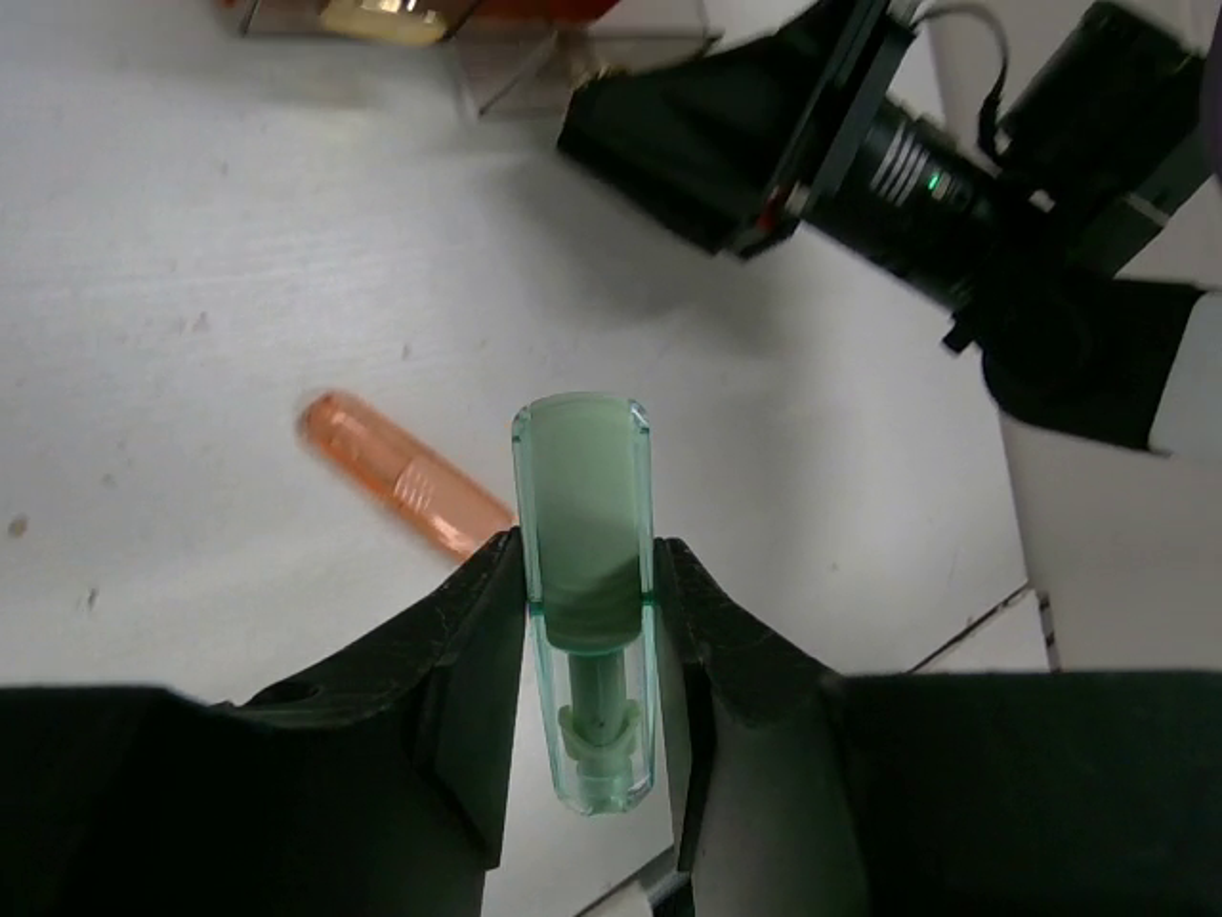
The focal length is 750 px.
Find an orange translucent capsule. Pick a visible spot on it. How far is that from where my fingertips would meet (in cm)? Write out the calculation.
Where the fingertips would meet: at (586, 550), depth ≈ 14.9 cm
Orange translucent capsule: at (455, 514), depth ≈ 27.4 cm
Forward = object depth - fingertip depth = 27.4 - 14.9 = 12.5 cm
Right of the fingertips ≈ -5.3 cm
Down from the fingertips ≈ 0.0 cm
Total distance = sqrt(forward^2 + right^2 + down^2) = sqrt(12.5^2 + (-5.3)^2 + 0.0^2) = 13.6 cm
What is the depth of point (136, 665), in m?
0.222
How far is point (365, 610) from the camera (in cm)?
26.4
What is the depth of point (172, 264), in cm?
23.4
